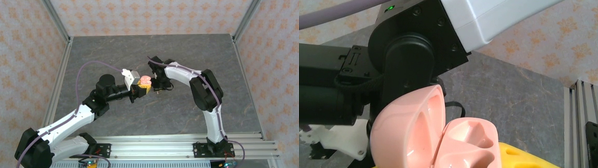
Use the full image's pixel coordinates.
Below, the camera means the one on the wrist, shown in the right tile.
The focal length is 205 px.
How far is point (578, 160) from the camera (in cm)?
42.0
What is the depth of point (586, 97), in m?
0.604
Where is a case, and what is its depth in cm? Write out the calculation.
Pixel: (464, 161)
Endpoints: (370, 143), (498, 143)
Span in the image = 498 - 370 = 128 px
Actual span ≈ 4.2 cm
Distance = focal length · actual span / span in the image = 205 · 4.2 / 128 = 6.7 cm
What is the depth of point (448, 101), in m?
0.483
